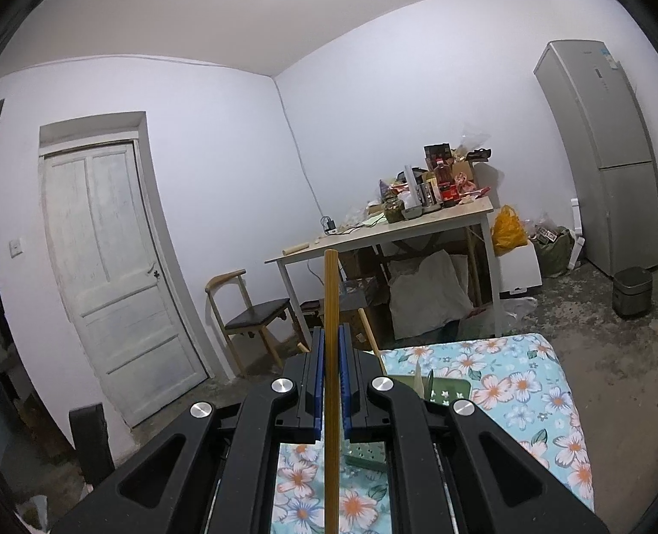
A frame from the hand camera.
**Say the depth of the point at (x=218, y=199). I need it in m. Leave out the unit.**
1.817

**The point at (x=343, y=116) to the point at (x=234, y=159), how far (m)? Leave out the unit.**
1.142

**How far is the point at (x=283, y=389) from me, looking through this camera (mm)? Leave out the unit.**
76

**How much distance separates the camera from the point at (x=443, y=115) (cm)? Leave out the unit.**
181.0

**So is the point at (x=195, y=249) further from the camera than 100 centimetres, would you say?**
Yep.

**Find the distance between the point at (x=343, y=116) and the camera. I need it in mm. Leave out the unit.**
2298

